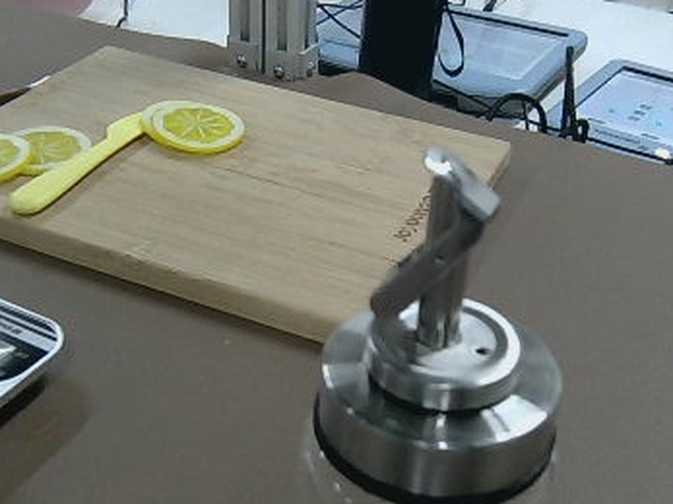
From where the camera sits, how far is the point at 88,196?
1.728ft

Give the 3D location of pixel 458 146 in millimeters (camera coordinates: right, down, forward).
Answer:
(82, -70, 606)

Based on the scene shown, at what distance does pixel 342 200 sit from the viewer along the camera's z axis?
53.7 centimetres

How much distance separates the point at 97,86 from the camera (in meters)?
0.65

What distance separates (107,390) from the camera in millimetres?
414

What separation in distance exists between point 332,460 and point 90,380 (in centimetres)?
26.4

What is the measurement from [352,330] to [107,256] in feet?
1.04

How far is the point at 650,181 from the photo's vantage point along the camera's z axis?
612mm

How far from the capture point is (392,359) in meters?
0.18

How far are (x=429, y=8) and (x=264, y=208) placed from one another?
359 millimetres

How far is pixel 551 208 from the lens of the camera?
57.6 centimetres

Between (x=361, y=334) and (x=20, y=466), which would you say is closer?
(x=361, y=334)

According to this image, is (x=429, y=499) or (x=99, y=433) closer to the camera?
(x=429, y=499)

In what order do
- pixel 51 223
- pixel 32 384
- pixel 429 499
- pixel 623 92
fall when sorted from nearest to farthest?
pixel 429 499
pixel 32 384
pixel 51 223
pixel 623 92

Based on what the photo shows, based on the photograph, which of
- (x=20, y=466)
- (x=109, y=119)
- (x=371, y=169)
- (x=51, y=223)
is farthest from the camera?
(x=109, y=119)

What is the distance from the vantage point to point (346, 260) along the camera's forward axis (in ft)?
1.59

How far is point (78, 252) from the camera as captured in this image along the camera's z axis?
1.611 feet

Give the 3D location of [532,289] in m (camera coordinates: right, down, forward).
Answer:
(0.109, 0.021, 0.498)

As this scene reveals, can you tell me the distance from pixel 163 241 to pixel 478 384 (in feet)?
1.13

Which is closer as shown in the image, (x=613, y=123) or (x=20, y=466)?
(x=20, y=466)

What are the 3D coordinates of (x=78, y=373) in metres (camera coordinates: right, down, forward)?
(-0.122, 0.057, 0.424)

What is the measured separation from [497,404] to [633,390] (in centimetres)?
28.3

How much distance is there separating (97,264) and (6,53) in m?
0.33
